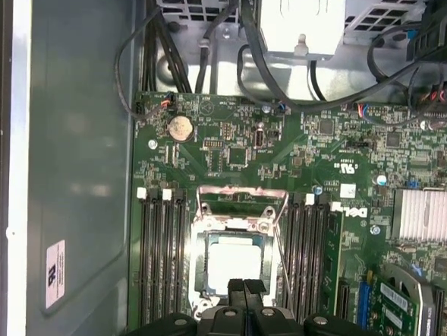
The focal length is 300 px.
The range from the camera to the spot at pixel <443, 277> is 0.259 meters.
The range from the camera to the spot at pixel <34, 217> is 0.130 meters.
The range from the camera to the cpu seen at <231, 265> is 0.251 meters.
